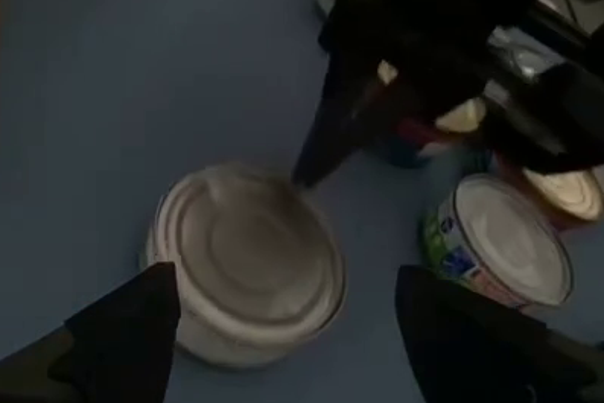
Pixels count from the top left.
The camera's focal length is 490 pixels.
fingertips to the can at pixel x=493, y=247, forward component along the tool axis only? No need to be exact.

145 mm

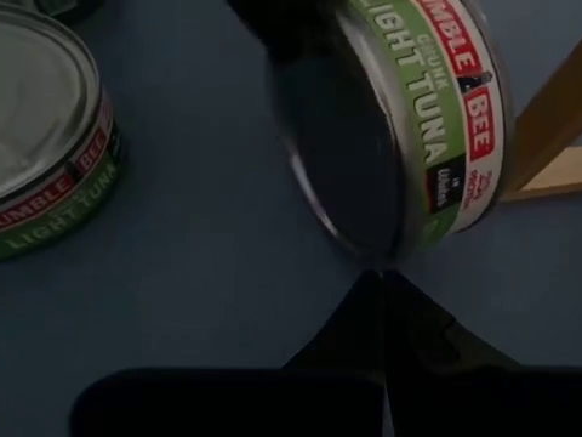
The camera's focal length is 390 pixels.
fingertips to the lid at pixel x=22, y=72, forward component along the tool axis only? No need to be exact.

37 mm

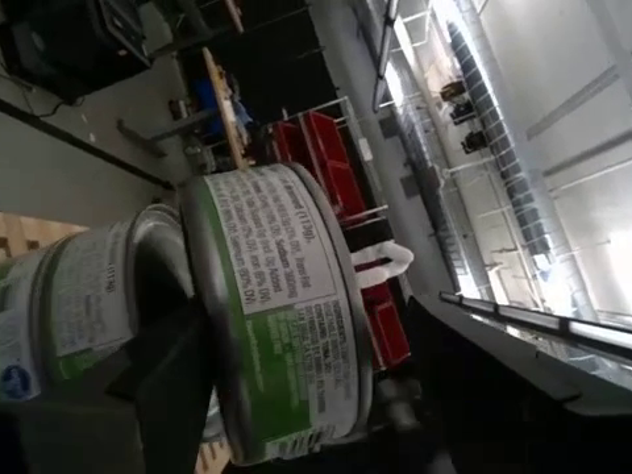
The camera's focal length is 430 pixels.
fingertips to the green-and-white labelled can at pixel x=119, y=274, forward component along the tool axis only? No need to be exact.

18 mm

